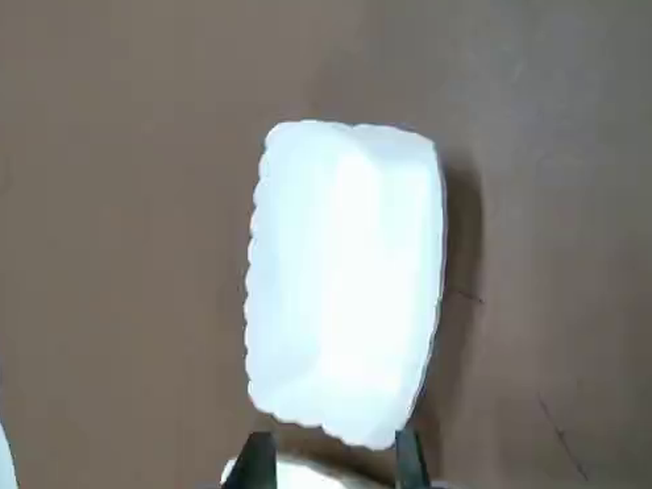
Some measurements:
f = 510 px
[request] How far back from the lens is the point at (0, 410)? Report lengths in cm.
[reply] 41.5 centimeters
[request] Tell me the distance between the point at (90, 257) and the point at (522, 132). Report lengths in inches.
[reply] 10.9 inches
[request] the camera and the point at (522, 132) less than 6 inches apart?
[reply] no
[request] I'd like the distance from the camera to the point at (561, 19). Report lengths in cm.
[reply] 19.6 centimeters
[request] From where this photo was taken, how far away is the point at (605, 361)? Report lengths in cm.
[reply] 19.6 centimeters
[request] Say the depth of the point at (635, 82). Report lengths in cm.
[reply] 18.5 centimeters
